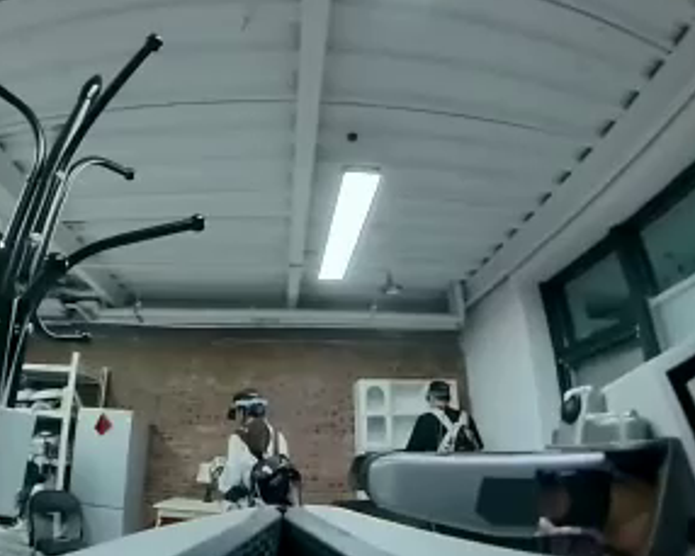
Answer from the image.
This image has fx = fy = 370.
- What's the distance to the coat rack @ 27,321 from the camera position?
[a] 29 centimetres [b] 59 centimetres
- [a]
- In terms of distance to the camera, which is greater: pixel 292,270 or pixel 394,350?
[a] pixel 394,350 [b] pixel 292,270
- [a]
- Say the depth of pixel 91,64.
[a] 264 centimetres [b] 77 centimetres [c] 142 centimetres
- [c]
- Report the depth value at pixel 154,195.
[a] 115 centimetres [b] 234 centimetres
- [b]
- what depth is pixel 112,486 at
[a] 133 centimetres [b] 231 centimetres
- [b]
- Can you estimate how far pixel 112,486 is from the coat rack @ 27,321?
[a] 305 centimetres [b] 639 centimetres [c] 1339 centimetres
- [a]
